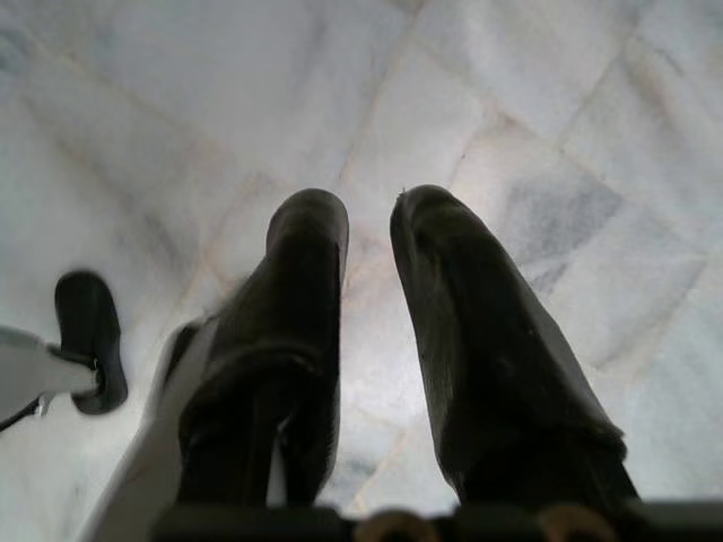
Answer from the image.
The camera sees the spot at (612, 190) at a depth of 67.2 centimetres.
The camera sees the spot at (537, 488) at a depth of 7.9 centimetres.
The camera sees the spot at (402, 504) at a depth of 69.0 centimetres.
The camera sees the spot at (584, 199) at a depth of 66.8 centimetres.
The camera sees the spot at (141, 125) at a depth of 58.6 centimetres.
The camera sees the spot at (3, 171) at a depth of 57.0 centimetres.
